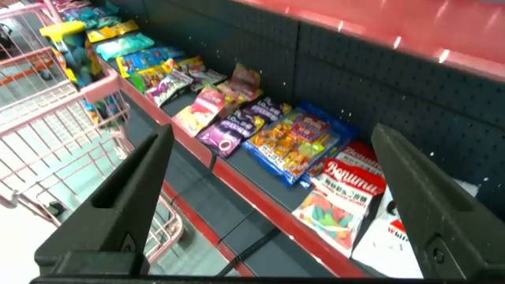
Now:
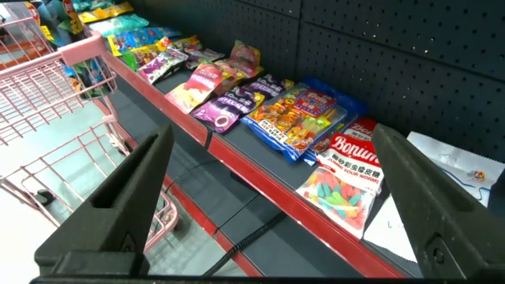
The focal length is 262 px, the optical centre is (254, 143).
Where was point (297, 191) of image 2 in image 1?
[293, 213]
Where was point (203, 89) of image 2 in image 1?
[207, 113]
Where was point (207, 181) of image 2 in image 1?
[210, 194]
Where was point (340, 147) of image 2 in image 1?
[332, 173]
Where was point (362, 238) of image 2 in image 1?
[350, 257]
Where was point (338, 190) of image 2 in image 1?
[330, 213]
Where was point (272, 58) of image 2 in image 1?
[271, 82]
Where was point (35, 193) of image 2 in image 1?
[47, 205]
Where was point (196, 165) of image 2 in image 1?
[199, 178]
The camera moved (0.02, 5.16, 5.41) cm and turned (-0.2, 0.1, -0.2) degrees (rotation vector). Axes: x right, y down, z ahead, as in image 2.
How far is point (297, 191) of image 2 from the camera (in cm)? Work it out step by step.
In image 1: (293, 213)
Lens distortion: small
Corrected for the turn = (293, 213) rotated by (0.2, -0.1, 0.2) degrees = (292, 212)
Shift in y = 212 − 191 = 21 px
Pixels from centre = 212 − 143 = 69 px
Depth = (focal length × move down − pixels from centre × move ahead) ÷ shift = (262 × 5.16 − 69 × 5.41) ÷ 21 = (1351.92 − 373.29) ÷ 21 = 978.63 ÷ 21 = 46.6 cm
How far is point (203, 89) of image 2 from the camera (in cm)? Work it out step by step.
In image 1: (207, 113)
Lens distortion: small
Corrected for the turn = (207, 113) rotated by (0.2, -0.1, 0.2) degrees = (207, 112)
Shift in y = 112 − 89 = 23 px
Pixels from centre = 112 − 143 = -31 px
Depth = (focal length × move down − pixels from centre × move ahead) ÷ shift = (262 × 5.16 − (-31) × 5.41) ÷ 23 = (1351.92 − (-167.71)) ÷ 23 = 1519.63 ÷ 23 = 66.1 cm
